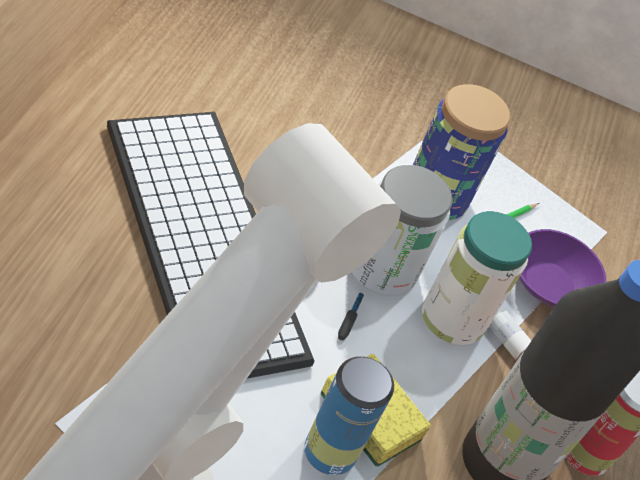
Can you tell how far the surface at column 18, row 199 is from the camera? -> The picture puts the surface at column 18, row 199 at a depth of 44.7 in.
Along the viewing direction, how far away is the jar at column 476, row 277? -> The jar at column 476, row 277 has a depth from the camera of 41.7 in.
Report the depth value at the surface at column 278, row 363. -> Measured from the camera, the surface at column 278, row 363 is 41.9 in away.
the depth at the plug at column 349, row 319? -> The estimated depth of the plug at column 349, row 319 from the camera is 44.2 in.
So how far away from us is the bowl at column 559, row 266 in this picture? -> The camera sees the bowl at column 559, row 266 at a depth of 49.4 in.
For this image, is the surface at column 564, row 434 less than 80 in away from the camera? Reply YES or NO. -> YES
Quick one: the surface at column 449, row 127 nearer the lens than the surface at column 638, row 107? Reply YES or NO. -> YES
